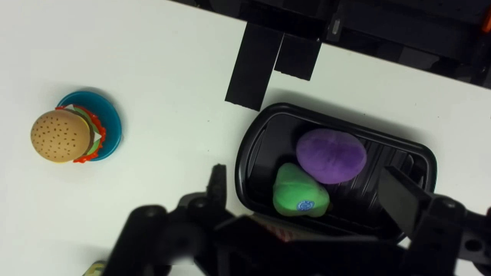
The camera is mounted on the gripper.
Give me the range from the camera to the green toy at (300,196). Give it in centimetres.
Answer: The camera is 34 cm from the green toy at (300,196).
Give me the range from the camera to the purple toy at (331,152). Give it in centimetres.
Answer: The camera is 33 cm from the purple toy at (331,152).
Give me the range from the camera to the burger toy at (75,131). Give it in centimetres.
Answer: The camera is 35 cm from the burger toy at (75,131).
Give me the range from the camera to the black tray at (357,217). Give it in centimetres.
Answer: The camera is 40 cm from the black tray at (357,217).
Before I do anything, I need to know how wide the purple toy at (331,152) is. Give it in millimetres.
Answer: Somewhere near 81 mm.
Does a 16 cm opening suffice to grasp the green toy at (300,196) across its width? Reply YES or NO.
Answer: YES
